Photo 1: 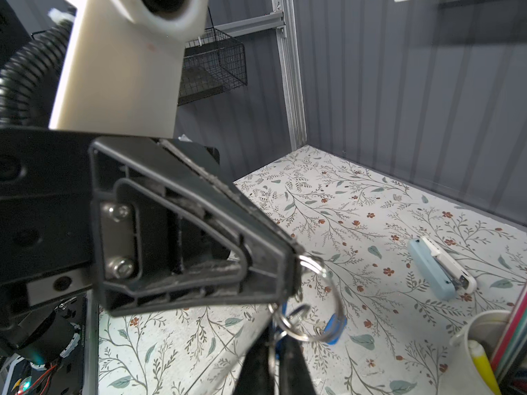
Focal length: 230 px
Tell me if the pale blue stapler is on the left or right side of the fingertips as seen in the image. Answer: right
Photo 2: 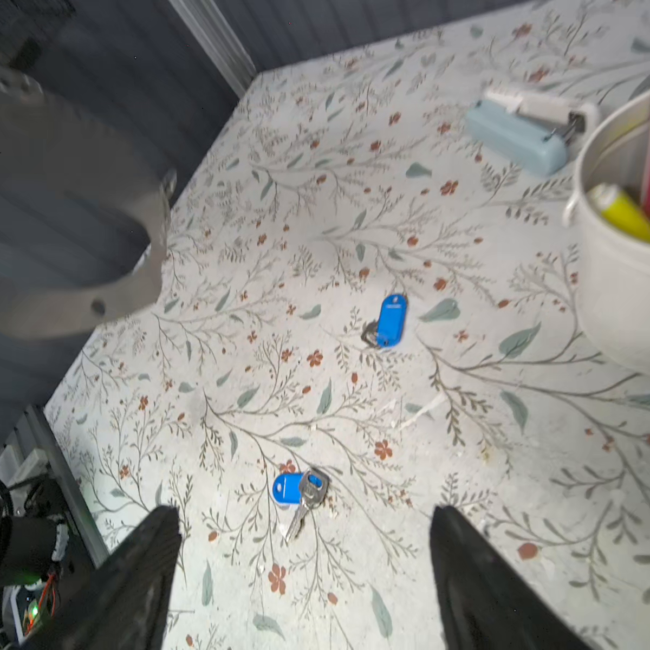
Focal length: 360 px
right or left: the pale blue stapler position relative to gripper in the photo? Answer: right
